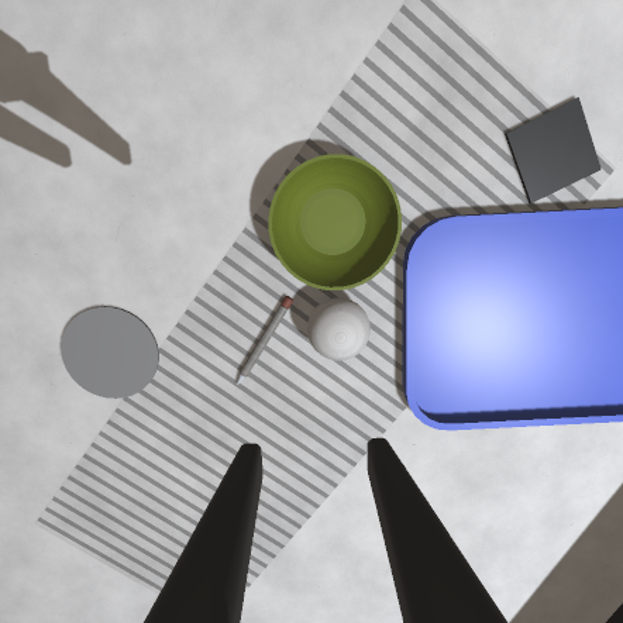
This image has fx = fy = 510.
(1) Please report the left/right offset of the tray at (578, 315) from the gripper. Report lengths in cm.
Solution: 25.8 cm to the right
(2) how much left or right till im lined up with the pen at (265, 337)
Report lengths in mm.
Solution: 40 mm to the left
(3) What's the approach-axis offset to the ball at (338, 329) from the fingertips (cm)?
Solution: 26.1 cm
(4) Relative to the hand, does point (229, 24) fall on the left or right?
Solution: left
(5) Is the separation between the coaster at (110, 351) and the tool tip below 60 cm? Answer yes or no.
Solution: yes
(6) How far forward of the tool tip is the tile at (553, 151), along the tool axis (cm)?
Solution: 31.0 cm
